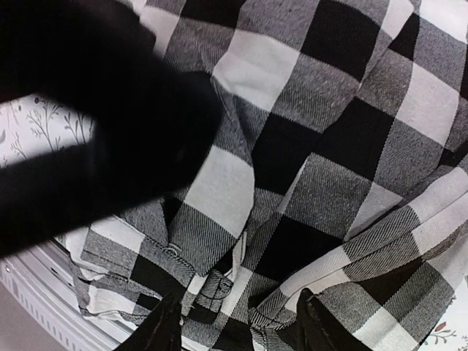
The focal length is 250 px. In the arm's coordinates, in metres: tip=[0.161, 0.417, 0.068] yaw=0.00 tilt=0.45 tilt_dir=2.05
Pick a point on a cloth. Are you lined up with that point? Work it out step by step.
Cloth: at (329, 190)
Going straight down, the gripper lands at: (256, 259)
Offset right in the image ~ 0.041 m
Offset up in the image ~ 0.040 m
Image right, in the arm's axes = (cos(yaw), sin(yaw)) = (cos(0.00), sin(0.00)) = (1.000, 0.000)
Image up, in the arm's axes = (-sin(yaw), cos(yaw)) = (0.000, 1.000)
Move = offset right * image right + offset up * image up = 0.041 * (1.000, 0.000) + 0.040 * (0.000, 1.000) = (0.041, 0.040) m
Target = tip + move = (0.161, 0.417) + (0.041, 0.040) = (0.202, 0.457) m
Length of the move = sqrt(0.041**2 + 0.040**2) = 0.057 m
Lined up (within 0.02 m)? 0.057 >= 0.02, so no
